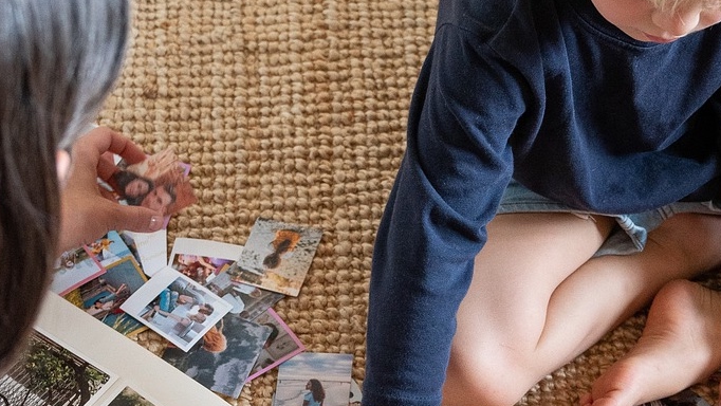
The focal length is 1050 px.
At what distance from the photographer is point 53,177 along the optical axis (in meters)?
0.48

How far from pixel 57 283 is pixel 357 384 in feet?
0.95

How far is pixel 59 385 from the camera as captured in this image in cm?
88

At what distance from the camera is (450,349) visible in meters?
0.87

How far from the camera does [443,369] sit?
32.1 inches

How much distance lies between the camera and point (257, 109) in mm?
1087

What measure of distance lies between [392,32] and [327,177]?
0.63 feet

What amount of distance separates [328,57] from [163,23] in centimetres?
18

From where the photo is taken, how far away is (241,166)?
1.05 metres

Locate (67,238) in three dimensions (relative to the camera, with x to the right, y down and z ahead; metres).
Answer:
(-0.26, 0.03, 0.95)

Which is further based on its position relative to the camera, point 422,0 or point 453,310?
point 422,0

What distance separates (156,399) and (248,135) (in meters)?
0.30

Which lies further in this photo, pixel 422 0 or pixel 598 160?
pixel 422 0

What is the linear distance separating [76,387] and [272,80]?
1.27ft

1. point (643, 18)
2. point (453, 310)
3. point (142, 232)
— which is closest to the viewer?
point (643, 18)

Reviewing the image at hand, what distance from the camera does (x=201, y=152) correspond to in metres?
1.06

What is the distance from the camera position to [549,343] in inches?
35.9

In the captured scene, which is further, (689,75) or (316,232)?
(316,232)

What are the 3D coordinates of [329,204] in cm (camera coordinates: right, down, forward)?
(-3, 0, 103)

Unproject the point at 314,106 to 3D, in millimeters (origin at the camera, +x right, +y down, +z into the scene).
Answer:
(-47, -100, 1090)

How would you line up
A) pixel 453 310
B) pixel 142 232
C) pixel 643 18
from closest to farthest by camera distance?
1. pixel 643 18
2. pixel 453 310
3. pixel 142 232

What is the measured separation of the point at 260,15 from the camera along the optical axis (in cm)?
115

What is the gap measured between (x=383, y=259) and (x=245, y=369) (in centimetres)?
18
